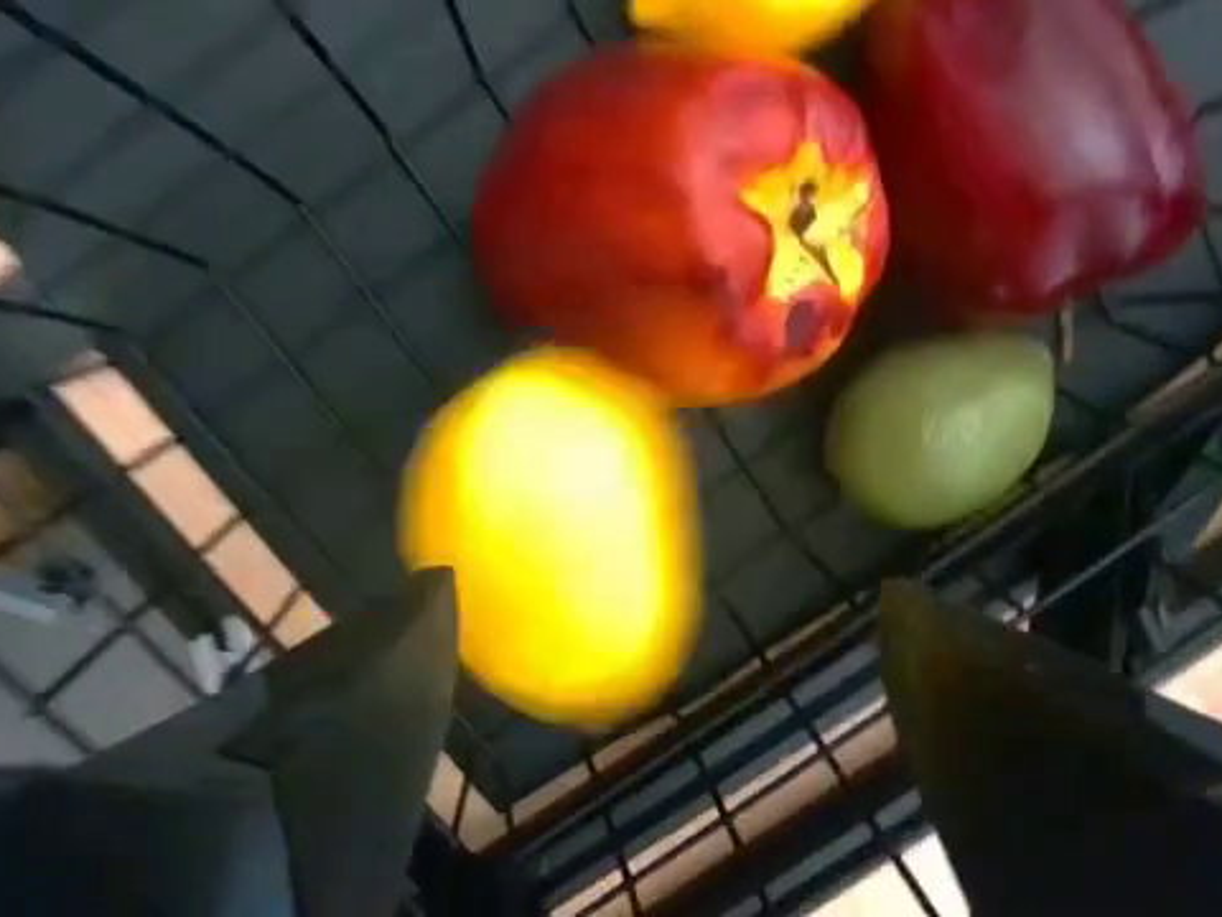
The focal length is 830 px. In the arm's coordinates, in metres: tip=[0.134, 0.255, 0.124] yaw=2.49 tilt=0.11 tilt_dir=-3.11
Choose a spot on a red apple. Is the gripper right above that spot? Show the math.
Red apple: pixel (678, 217)
Going straight down, the gripper lands at: (640, 503)
Gap right in the picture ≈ 0.005 m
Gap up in the picture ≈ 0.049 m
Picture right, in the arm's axes = (cos(yaw), sin(yaw)) = (cos(2.49), sin(2.49)) = (-0.795, 0.606)
Picture up, in the arm's axes = (-sin(yaw), cos(yaw)) = (-0.606, -0.795)
Move = gap right × picture right + gap up × picture up = 0.005 × (-0.795, 0.606) + 0.049 × (-0.606, -0.795) = (-0.034, -0.036) m
New position = tip + move = (0.134, 0.255) + (-0.034, -0.036) = (0.100, 0.219) m
Length of the move = √((-0.034)² + (-0.036)²) = 0.050 m
Lined up (within 0.02 m)? 0.050 ≥ 0.02, so no
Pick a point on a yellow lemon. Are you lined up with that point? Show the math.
Yellow lemon: pixel (553, 533)
Going straight down, the gripper lands at: (640, 503)
Gap right in the picture ≈ -0.016 m
Gap up in the picture ≈ -0.004 m
Picture right, in the arm's axes = (cos(yaw), sin(yaw)) = (cos(2.49), sin(2.49)) = (-0.795, 0.606)
Picture up, in the arm's axes = (-sin(yaw), cos(yaw)) = (-0.606, -0.795)
Move = gap right × picture right + gap up × picture up = -0.016 × (-0.795, 0.606) + (-0.004) × (-0.606, -0.795) = (0.015, -0.007) m
New position = tip + move = (0.134, 0.255) + (0.015, -0.007) = (0.149, 0.248) m
Length of the move = √(0.015² + (-0.007)²) = 0.017 m
Lined up (within 0.02 m)? 0.017 < 0.02, so yes
